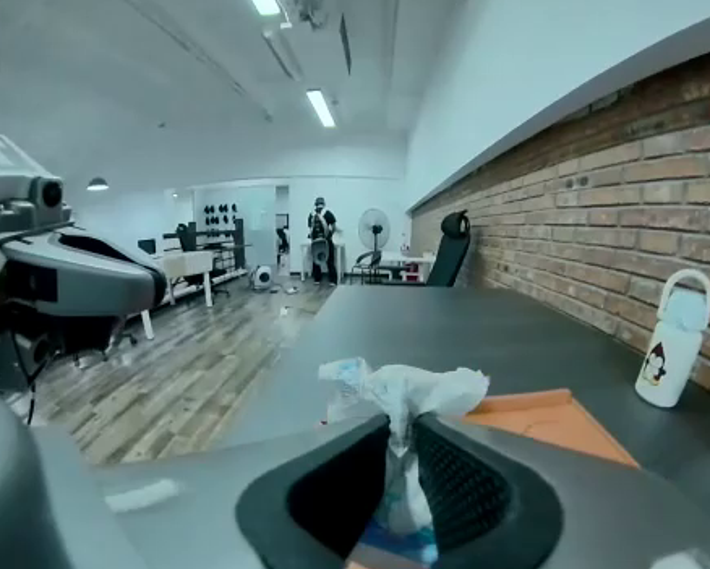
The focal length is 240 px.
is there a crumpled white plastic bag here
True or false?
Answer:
True
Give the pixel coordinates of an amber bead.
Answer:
Not in the image
